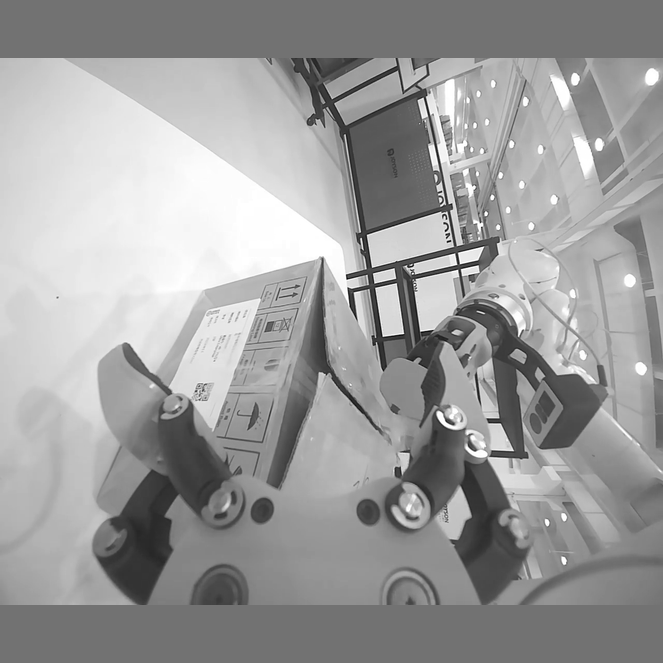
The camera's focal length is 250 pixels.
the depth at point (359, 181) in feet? From where the picture was taken, point (359, 181) is about 10.2 feet away.
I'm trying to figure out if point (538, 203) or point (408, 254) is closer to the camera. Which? Of point (408, 254) and point (538, 203), the one nearer the lens is point (408, 254).
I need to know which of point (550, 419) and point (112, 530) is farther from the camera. As for point (550, 419) and point (112, 530), the farther away is point (550, 419).
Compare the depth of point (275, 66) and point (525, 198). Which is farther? Between point (275, 66) and point (525, 198), the greater distance from the camera belongs to point (525, 198).
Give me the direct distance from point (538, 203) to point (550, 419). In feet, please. Straight-line distance, point (538, 203) to point (550, 419): 17.4 feet.
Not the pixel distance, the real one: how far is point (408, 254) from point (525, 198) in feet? As the crow flies, point (408, 254) to point (525, 198) is 9.5 feet.
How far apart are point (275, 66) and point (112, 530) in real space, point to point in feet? The actual distance between point (275, 66) and point (112, 530) is close to 9.2 feet.
